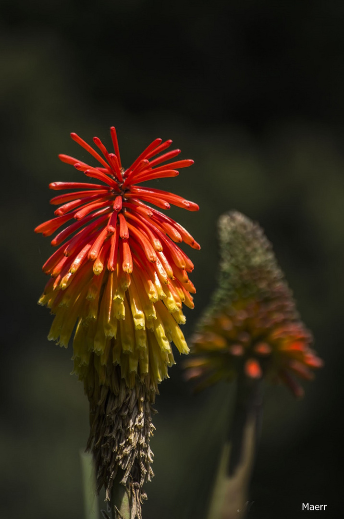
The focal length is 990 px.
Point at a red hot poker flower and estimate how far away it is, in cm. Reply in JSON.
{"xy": [119, 298], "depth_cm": 42.9}
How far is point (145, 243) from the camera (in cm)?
43.0
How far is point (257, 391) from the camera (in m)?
0.363
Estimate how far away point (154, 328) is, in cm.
43.9
